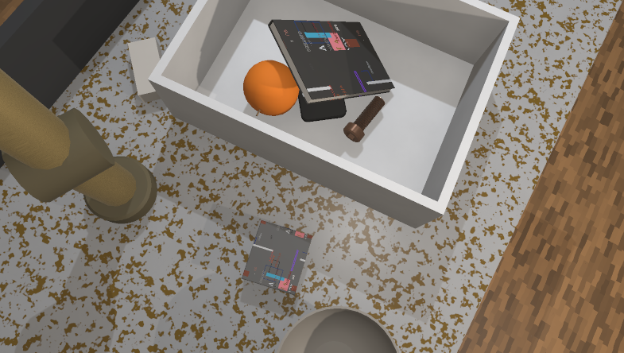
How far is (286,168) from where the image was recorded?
0.634 meters

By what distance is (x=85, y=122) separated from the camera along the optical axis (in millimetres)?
452

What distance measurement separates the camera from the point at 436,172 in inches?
23.42

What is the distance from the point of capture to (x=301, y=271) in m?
0.574

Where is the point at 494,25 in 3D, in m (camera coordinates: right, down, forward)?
(0.255, -0.211, 0.602)

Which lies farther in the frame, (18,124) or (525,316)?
(525,316)

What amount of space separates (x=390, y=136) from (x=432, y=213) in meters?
0.173

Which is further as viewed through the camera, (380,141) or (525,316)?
(525,316)

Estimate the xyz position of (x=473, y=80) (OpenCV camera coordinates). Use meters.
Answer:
(0.240, -0.143, 0.640)

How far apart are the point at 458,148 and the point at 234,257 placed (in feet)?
1.098

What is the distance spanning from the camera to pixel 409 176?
2.106 feet

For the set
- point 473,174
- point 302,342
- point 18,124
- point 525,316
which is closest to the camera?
point 18,124

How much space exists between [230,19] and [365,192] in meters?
0.345

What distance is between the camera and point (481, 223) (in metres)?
0.632

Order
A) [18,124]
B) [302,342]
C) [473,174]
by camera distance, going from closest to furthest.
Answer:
[18,124] → [302,342] → [473,174]

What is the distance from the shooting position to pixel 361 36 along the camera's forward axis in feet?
2.208

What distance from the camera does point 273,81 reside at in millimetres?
585

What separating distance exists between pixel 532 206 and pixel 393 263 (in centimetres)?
89.7

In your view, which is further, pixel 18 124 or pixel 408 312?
pixel 408 312

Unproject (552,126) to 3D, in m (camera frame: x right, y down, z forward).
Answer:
(0.379, -0.080, 0.677)

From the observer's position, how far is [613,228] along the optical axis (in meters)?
1.306

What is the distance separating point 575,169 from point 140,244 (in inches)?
51.69

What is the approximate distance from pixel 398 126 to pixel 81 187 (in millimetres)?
441
